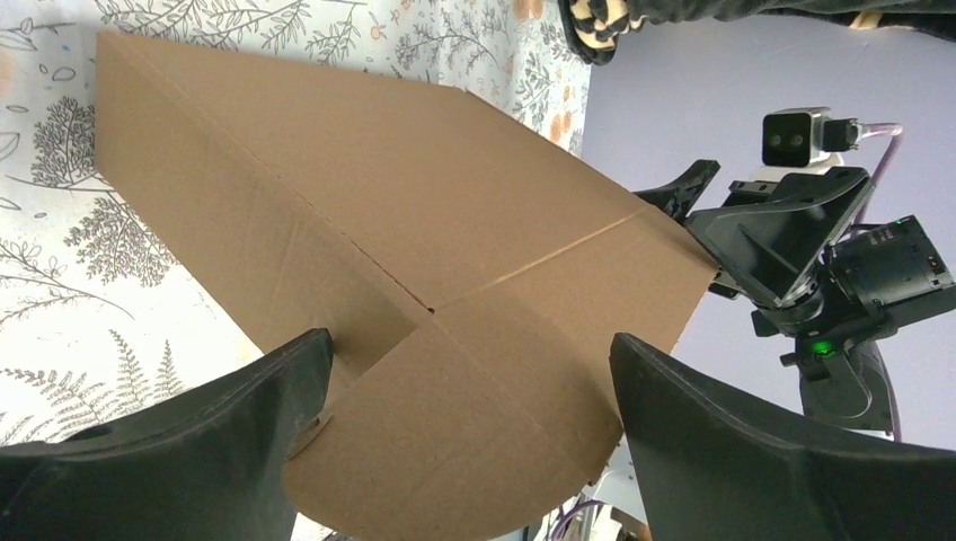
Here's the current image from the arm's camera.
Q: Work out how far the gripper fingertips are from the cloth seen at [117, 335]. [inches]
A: roughly 7.7 inches
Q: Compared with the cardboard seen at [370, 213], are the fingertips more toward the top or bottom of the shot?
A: bottom
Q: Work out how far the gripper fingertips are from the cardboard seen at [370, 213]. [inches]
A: roughly 2.0 inches
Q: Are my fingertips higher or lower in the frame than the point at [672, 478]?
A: higher
